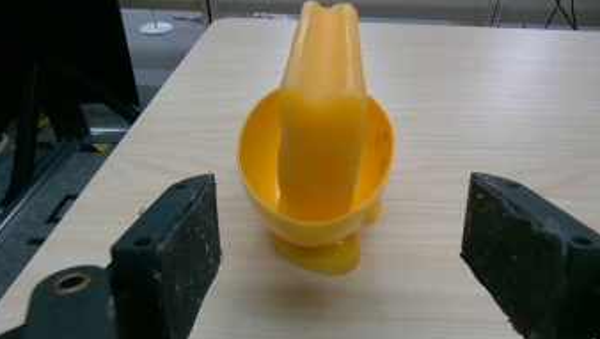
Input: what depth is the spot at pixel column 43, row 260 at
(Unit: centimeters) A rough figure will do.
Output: 20 cm
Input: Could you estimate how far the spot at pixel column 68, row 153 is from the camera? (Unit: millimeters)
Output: 1335 mm
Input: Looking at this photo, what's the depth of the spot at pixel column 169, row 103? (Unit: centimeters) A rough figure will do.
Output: 33 cm
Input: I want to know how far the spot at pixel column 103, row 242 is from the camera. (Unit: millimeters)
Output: 208 mm
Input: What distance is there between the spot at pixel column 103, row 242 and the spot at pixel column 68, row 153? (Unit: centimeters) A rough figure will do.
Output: 132 cm
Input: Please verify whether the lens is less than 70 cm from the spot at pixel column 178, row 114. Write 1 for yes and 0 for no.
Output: 1
